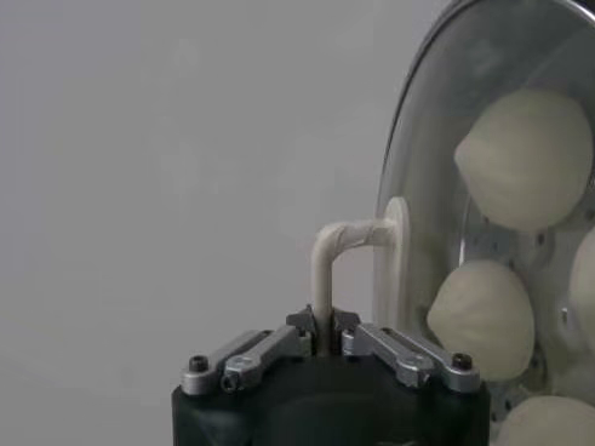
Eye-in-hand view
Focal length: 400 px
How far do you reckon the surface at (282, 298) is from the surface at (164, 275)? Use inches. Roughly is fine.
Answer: 6 in
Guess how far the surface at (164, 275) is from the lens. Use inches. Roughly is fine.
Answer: 21 in
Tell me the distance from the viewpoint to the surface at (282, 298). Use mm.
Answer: 538 mm
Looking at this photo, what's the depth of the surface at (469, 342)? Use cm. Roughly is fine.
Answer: 24 cm
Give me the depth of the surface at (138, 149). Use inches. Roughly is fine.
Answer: 22 in
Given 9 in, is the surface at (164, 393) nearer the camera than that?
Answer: no
